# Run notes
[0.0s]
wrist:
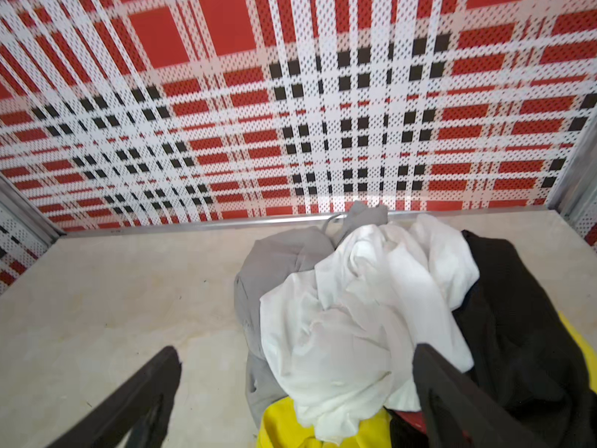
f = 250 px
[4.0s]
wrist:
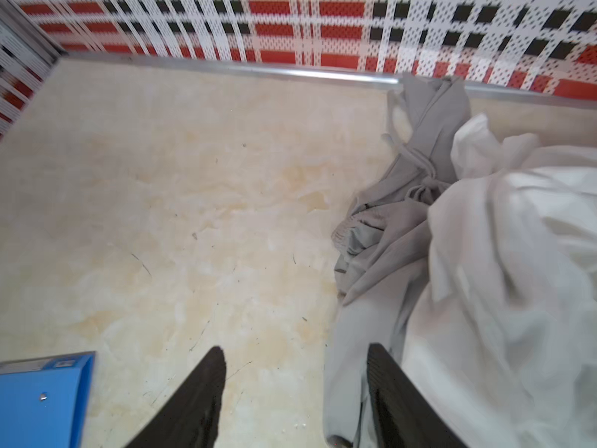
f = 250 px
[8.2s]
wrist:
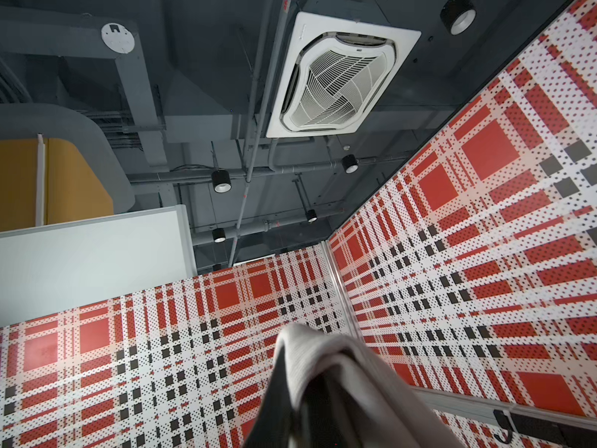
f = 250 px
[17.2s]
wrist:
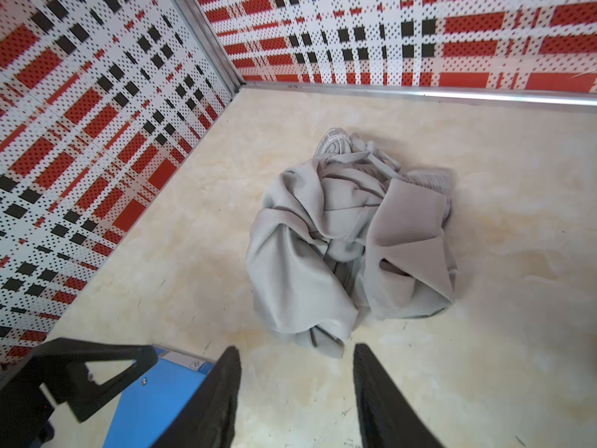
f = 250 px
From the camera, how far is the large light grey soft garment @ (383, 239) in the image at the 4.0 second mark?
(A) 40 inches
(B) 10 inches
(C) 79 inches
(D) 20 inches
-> (B)
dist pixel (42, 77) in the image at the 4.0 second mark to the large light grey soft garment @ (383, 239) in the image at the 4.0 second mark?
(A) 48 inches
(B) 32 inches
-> (B)
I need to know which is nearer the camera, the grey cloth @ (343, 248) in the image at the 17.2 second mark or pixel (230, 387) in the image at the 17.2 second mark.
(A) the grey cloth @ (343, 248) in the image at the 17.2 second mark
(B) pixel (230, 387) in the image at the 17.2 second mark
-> (B)
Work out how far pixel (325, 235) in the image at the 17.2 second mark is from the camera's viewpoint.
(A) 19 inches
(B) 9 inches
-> (B)
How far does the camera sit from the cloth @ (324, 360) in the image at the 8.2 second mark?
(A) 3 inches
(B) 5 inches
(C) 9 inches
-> (A)
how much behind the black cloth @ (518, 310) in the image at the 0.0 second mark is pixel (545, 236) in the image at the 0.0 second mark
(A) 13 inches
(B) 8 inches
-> (B)
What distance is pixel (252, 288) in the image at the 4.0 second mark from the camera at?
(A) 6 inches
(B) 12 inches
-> (B)
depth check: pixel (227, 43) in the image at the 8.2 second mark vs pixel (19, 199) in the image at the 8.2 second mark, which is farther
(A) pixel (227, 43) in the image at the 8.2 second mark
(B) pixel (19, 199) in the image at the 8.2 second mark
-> (A)
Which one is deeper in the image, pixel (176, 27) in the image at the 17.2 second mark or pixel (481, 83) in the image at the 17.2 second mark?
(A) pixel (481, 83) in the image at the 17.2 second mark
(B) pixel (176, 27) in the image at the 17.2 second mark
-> (B)
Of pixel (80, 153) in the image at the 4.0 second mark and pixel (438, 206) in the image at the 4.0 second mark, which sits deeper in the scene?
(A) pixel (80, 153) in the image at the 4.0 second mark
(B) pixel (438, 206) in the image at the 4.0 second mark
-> (A)
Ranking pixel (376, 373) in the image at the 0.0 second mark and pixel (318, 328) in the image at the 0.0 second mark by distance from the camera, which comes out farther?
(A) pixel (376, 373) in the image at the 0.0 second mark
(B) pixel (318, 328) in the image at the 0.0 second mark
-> (B)
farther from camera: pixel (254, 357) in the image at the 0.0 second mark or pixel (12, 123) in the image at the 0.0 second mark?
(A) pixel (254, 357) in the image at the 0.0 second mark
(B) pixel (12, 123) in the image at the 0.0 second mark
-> (B)
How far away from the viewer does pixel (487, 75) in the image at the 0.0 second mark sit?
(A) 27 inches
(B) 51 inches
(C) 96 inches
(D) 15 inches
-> (D)
